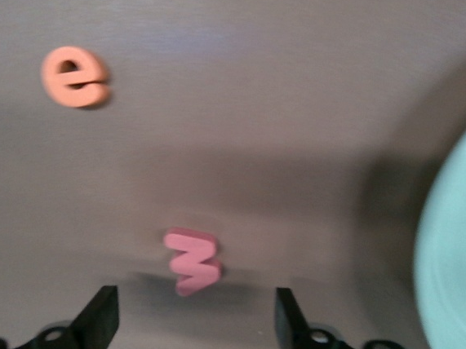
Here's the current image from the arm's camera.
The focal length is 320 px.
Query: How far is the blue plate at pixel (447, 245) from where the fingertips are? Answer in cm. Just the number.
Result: 12.2
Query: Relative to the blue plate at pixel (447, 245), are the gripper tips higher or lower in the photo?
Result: lower
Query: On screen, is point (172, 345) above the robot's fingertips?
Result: no
